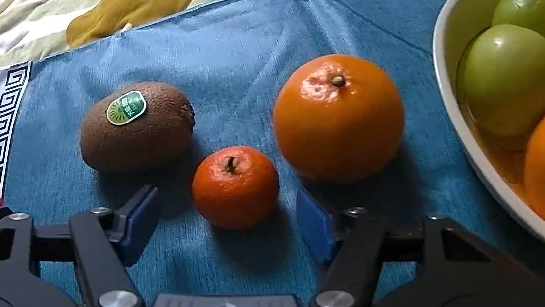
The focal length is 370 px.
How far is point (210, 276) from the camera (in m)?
0.158
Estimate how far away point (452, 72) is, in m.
0.166
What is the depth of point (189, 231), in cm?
17.4
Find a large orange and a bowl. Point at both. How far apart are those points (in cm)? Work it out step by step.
Large orange: at (339, 110), depth ≈ 14.7 cm
Bowl: at (466, 14), depth ≈ 19.0 cm
Gap in the image plane ≈ 11.9 cm
Depth gap = 19.0 - 14.7 = 4.3 cm
Distance = √(gap in the image plane² + depth gap²) = √(11.9² + 4.3²) = 12.7 cm
